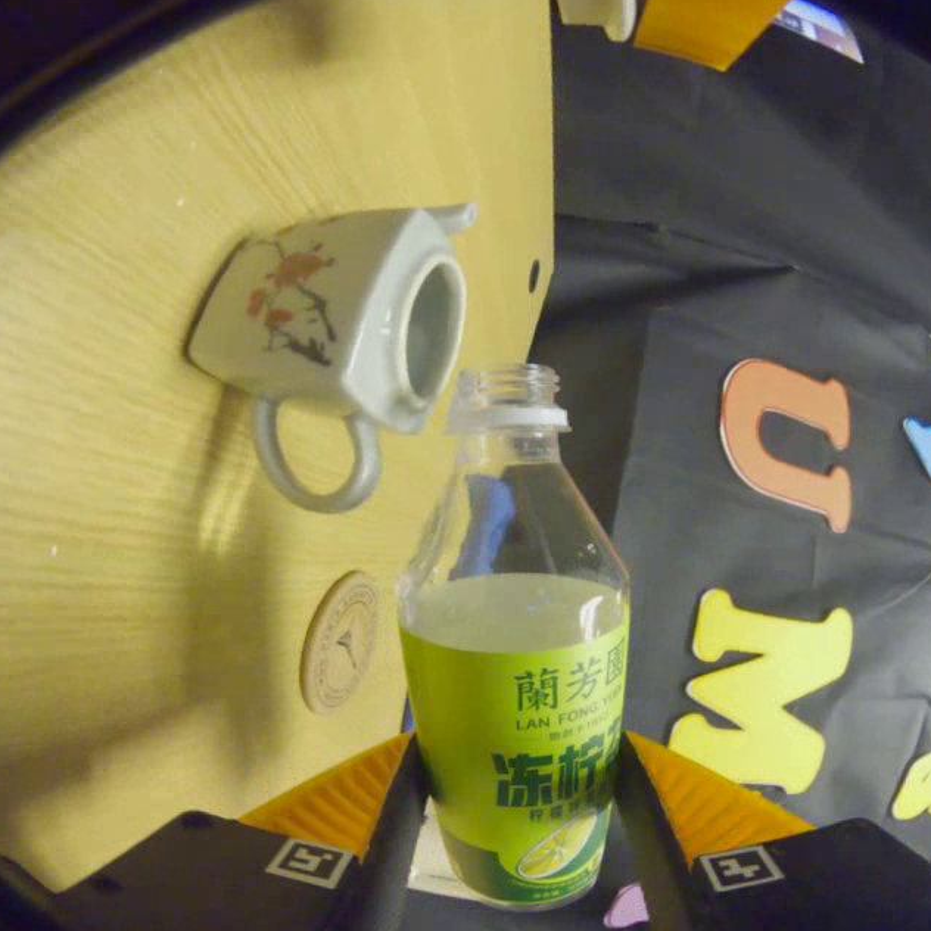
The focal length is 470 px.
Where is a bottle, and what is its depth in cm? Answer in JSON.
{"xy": [510, 585], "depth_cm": 10.1}
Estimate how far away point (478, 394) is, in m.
0.109
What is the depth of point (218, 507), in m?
0.157
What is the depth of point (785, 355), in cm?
80.3
